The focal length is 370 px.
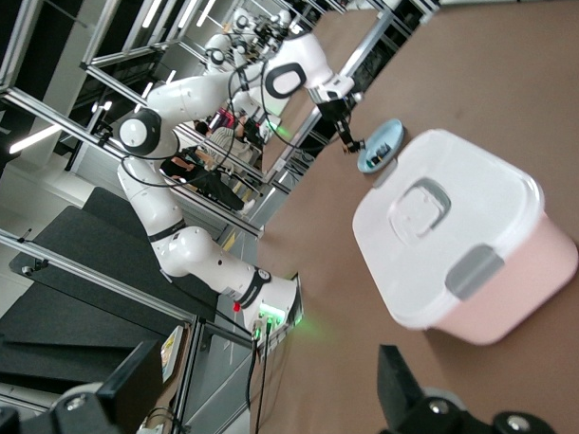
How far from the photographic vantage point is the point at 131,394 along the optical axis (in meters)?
0.122

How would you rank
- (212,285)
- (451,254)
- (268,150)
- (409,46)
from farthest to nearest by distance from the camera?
(268,150) > (409,46) > (212,285) > (451,254)

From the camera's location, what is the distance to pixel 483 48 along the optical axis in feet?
2.978

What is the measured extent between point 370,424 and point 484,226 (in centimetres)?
40.2

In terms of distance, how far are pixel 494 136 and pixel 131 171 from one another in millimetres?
824

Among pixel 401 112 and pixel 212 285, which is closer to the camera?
pixel 212 285

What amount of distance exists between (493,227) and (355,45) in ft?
6.308

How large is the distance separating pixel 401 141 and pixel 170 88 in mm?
623

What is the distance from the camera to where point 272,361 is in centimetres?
100.6

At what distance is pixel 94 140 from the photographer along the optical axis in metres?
1.343

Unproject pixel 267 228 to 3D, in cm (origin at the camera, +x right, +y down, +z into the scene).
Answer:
(-10.0, 5.4, 167.7)

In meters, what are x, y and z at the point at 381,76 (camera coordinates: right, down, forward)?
(0.360, -0.553, 1.432)

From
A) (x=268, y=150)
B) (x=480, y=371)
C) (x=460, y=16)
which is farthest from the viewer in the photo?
(x=268, y=150)

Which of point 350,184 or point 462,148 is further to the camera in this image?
point 350,184

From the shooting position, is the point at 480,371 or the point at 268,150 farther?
the point at 268,150

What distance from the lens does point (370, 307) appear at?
771 mm

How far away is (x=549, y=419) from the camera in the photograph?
1.324 ft

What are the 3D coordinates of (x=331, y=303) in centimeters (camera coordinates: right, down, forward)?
(10.4, 21.4, 90.3)

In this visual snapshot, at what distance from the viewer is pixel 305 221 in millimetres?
1335

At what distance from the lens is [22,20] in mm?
1377

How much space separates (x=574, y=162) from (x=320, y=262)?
664 millimetres

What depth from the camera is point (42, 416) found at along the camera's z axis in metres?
0.108

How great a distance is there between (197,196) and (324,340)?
1052 mm
